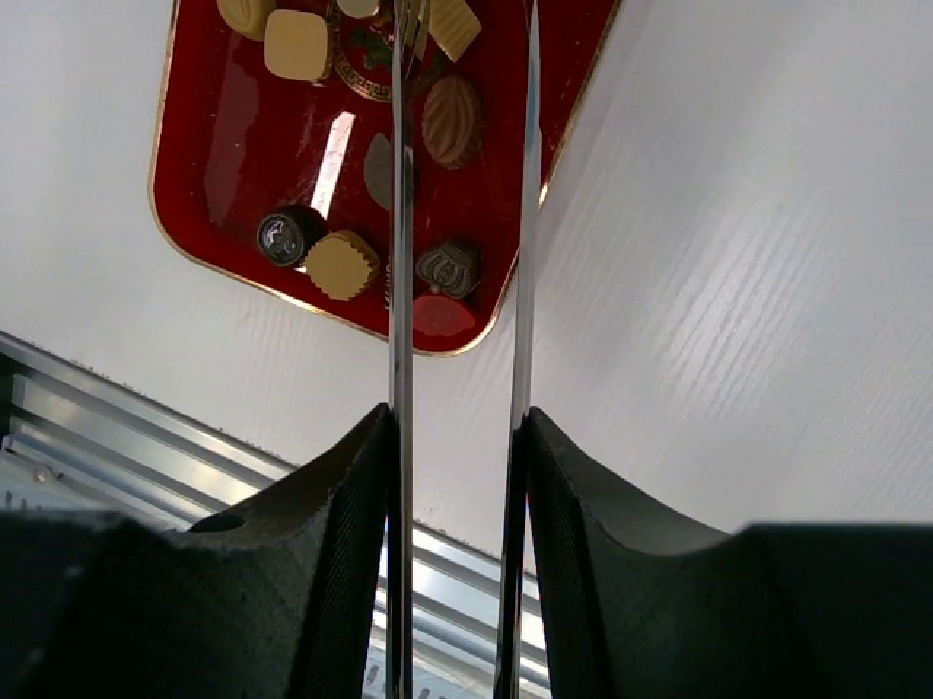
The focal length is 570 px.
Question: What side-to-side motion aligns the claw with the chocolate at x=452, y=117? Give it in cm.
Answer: Relative to the jaws, the side-to-side position of the chocolate at x=452, y=117 is 0.4 cm left.

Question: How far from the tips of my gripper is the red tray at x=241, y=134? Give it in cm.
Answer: The distance separating the red tray at x=241, y=134 from the fingertips is 18.4 cm.

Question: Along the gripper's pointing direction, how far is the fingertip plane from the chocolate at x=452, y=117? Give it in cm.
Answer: Only counting the approach direction, the chocolate at x=452, y=117 is forward of the fingertip plane by 13.0 cm.

